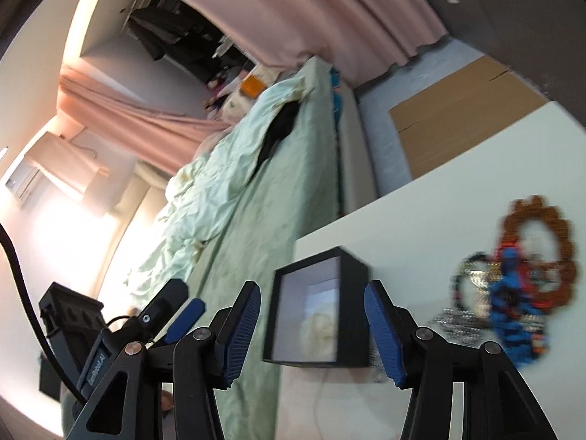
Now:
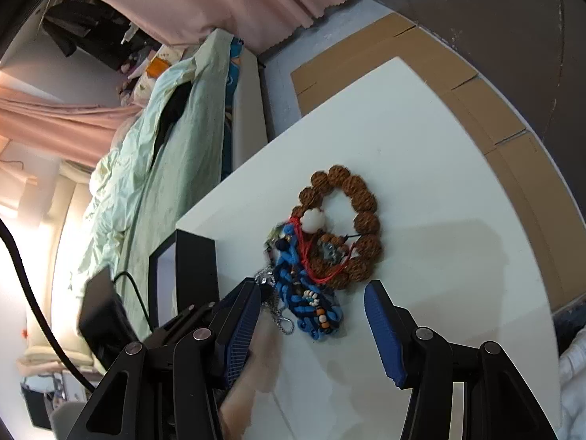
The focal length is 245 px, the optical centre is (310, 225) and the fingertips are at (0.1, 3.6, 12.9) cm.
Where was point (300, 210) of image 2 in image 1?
[511, 235]
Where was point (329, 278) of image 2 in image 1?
[549, 303]
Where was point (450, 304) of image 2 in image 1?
out of view
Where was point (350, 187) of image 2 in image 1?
[553, 216]
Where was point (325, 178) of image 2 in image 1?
[528, 206]
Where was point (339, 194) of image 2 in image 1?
[537, 222]
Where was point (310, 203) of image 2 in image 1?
[514, 229]
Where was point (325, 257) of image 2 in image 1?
[540, 283]
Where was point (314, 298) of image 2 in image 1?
[533, 323]
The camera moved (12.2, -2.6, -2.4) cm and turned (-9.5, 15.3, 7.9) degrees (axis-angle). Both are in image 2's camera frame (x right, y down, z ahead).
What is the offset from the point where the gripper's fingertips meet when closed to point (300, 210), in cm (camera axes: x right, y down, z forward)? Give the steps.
Match in image 1: (511, 235)
Lens distortion: too large to triangulate
Depth ≈ 20.3 cm
Right of the camera = (x - centre x) * depth / focal length = (300 - 310) * 20.3 / 245 = -0.8 cm
Down from the camera = (y - centre y) * depth / focal length = (210 - 225) * 20.3 / 245 = -1.2 cm
Offset = (right, down, depth) - fingertips = (-0.8, -1.2, 20.3) - (0.1, 3.6, 12.9) = (-0.9, -4.8, 7.4) cm
Would the fingertips close on that exact spot? no
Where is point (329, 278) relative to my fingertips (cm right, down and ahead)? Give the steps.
Match in image 1: (549, 303)
Lens distortion: too large to triangulate
Depth ≈ 16.8 cm
Right of the camera = (x - centre x) * depth / focal length = (329 - 310) * 16.8 / 245 = 1.3 cm
Down from the camera = (y - centre y) * depth / focal length = (278 - 225) * 16.8 / 245 = 3.6 cm
Offset = (right, down, depth) - fingertips = (1.3, 3.6, 16.8) - (0.1, 3.6, 12.9) = (1.2, 0.0, 3.9) cm
Would the fingertips close on that exact spot? no
